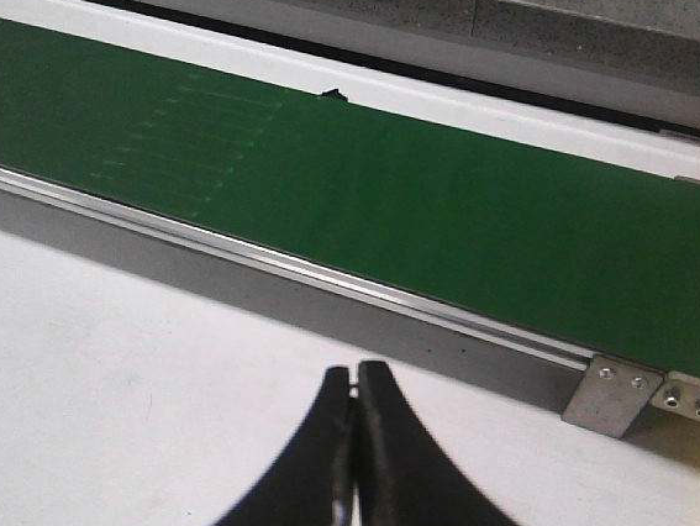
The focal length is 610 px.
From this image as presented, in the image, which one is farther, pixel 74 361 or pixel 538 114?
pixel 538 114

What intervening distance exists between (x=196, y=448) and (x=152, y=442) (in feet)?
0.084

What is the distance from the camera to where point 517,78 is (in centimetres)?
55.0

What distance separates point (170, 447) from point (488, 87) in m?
0.418

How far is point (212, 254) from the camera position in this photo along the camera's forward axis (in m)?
0.367

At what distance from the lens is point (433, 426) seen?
355mm

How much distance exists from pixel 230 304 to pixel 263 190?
0.083m

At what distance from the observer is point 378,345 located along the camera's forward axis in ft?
1.283

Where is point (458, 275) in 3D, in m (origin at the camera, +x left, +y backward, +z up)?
(-0.060, -0.336, -0.007)

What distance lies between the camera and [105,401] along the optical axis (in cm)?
36.4

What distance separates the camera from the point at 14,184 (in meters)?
0.390

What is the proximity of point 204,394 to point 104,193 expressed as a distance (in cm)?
13.8

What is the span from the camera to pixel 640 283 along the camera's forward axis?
1.099 feet

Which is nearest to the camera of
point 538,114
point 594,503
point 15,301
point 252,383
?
point 594,503

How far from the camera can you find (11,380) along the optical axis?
37.3cm

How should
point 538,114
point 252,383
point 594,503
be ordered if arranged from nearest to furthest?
point 594,503 → point 252,383 → point 538,114

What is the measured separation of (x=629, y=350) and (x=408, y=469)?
0.871ft

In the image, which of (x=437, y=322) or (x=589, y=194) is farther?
(x=589, y=194)

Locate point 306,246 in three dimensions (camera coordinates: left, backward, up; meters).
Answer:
(0.025, -0.350, 0.010)

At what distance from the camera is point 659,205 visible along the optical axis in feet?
1.228

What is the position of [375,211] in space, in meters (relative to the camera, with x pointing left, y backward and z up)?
(-0.016, -0.369, 0.031)

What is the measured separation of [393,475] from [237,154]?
0.349 meters

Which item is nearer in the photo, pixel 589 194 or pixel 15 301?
pixel 589 194
